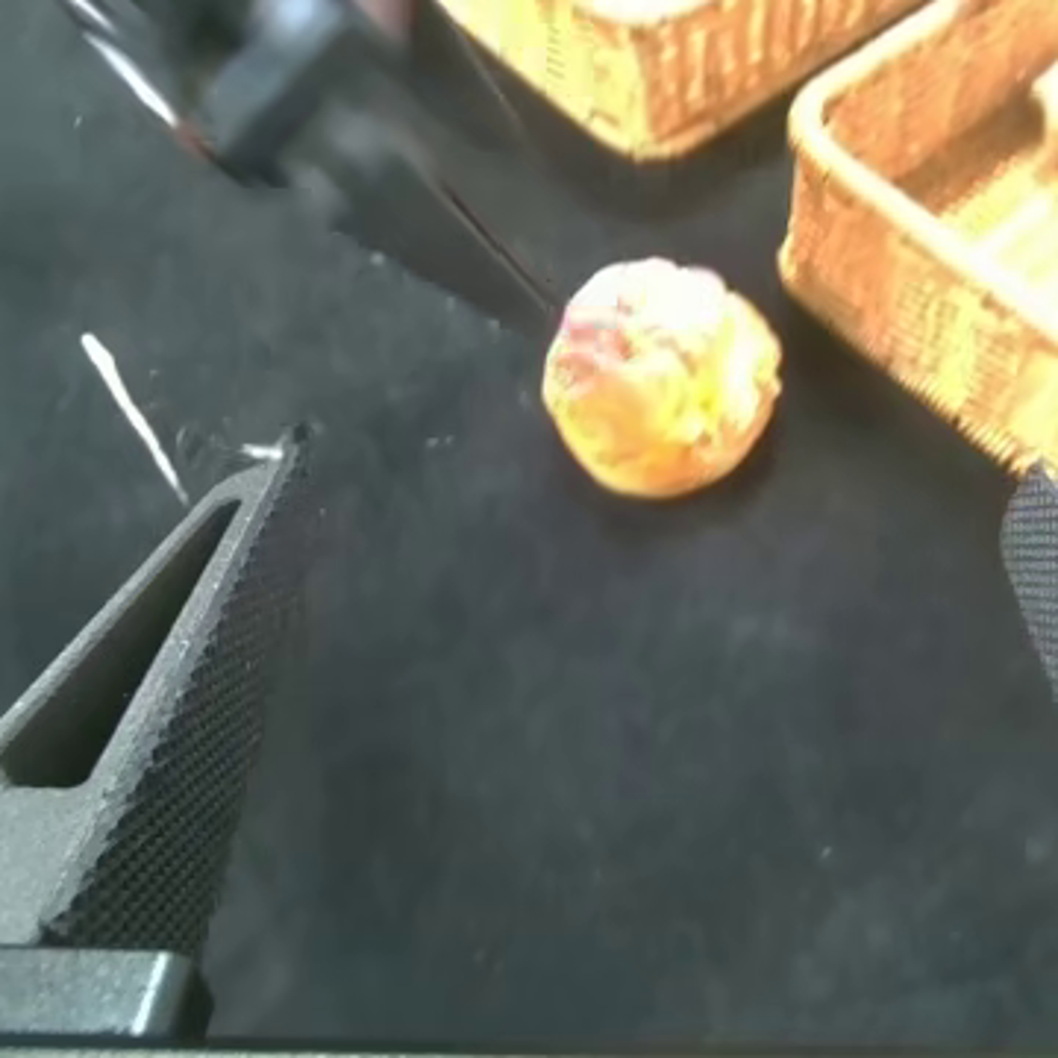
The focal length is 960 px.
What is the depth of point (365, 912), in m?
0.276
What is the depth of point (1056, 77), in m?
0.362
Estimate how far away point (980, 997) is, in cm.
24.5
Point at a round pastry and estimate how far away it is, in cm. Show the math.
Position in the image: (662, 377)
Edges: (588, 472), (727, 286)
Span in pixels = √((727 − 588)² + (472 − 286)²) = 232 px
True span ≈ 7.6 cm
Distance from the camera = focal length × true span / span in pixels = 960 × 7.6 / 232 = 31.4 cm
